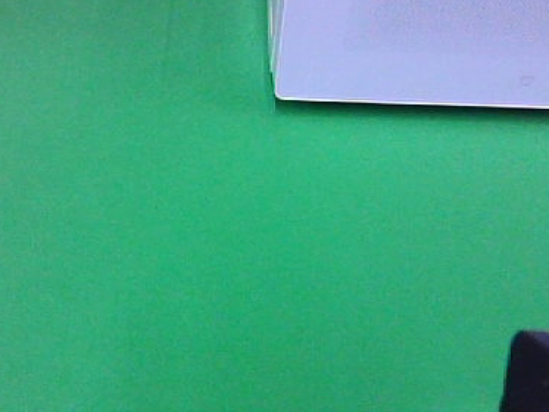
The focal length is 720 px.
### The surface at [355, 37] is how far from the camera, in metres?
0.501

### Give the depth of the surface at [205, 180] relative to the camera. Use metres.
0.490

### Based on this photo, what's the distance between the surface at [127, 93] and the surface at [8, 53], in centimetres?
11.1

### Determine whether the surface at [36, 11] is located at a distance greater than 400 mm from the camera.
yes

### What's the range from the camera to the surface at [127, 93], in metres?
0.545

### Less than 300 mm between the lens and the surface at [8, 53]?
no

